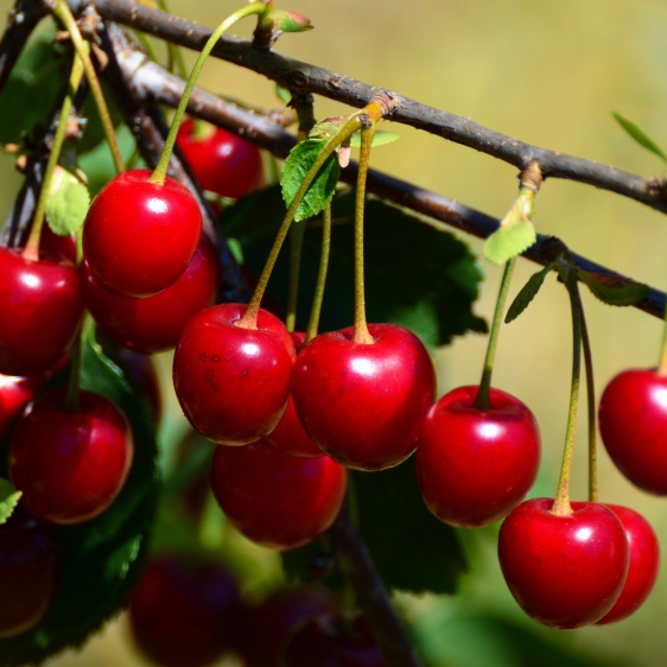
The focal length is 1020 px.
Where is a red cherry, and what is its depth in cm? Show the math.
Position in the image: (364, 395)
Opposite edges: (349, 467), (380, 324)
Size in pixels = sqrt((380 - 349)**2 + (467 - 324)**2) = 146 px
True size ~ 2.0 cm
Distance from the camera = focal length * true size / size in pixels = 1020 * 2.0 / 146 = 14.0 cm
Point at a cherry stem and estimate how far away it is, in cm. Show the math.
Position in the image: (572, 411)
Opposite edges: (563, 515), (577, 275)
Size in pixels = sqrt((577 - 563)**2 + (515 - 275)**2) = 240 px
True size ~ 3.5 cm
Distance from the camera = focal length * true size / size in pixels = 1020 * 3.5 / 240 = 14.9 cm
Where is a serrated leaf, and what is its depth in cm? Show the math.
Position in the image: (300, 172)
Opposite edges: (307, 217), (311, 139)
Size in pixels = sqrt((311 - 307)**2 + (217 - 139)**2) = 78 px
True size ~ 1.1 cm
Distance from the camera = focal length * true size / size in pixels = 1020 * 1.1 / 78 = 14.4 cm
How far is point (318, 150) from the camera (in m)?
0.145
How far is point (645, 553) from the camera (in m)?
0.163
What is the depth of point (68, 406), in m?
0.188
